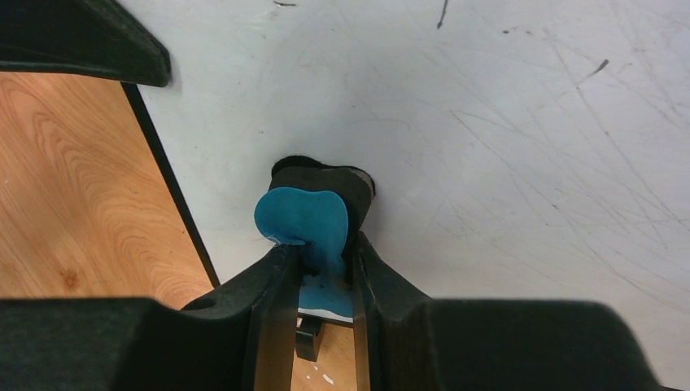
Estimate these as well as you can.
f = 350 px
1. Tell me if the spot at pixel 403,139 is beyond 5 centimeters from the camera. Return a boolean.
True
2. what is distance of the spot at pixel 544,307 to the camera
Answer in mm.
Approx. 35 millimeters
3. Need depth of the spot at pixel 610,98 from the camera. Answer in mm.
Approx. 88 millimeters
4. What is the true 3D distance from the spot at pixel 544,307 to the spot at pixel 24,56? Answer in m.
Approx. 0.140 meters
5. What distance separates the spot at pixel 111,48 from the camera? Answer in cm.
Approx. 10.0 centimeters
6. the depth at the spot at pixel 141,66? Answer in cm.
Approx. 10.4 centimeters
